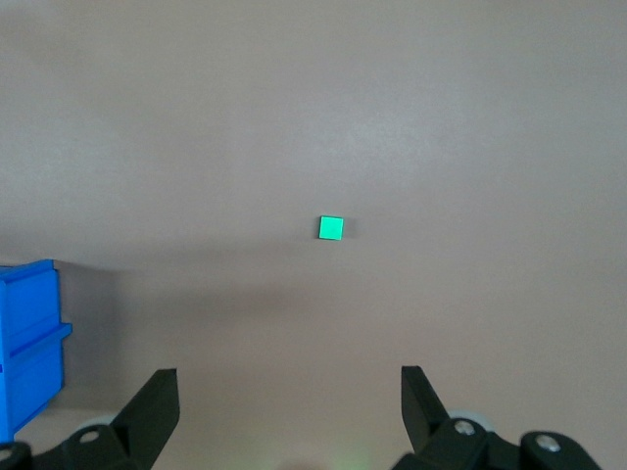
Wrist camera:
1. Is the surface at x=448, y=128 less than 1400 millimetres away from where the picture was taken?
Yes.
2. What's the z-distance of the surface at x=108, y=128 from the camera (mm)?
628 millimetres.
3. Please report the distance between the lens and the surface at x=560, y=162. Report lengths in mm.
633 millimetres.
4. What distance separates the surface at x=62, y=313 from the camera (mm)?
675 millimetres.
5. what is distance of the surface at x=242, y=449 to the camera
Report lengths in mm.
712 millimetres.
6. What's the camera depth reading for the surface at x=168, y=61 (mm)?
612 millimetres.
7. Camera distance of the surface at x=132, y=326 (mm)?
677 millimetres.
